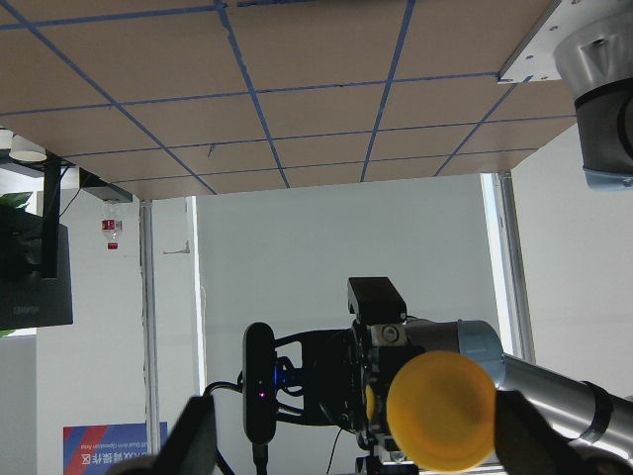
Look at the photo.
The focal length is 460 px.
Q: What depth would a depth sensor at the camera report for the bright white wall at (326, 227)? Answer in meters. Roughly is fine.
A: Looks like 2.7m.
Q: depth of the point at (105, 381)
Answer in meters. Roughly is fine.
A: I'd estimate 2.5m.
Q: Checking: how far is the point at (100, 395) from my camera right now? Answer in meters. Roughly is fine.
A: Somewhere near 2.5m.
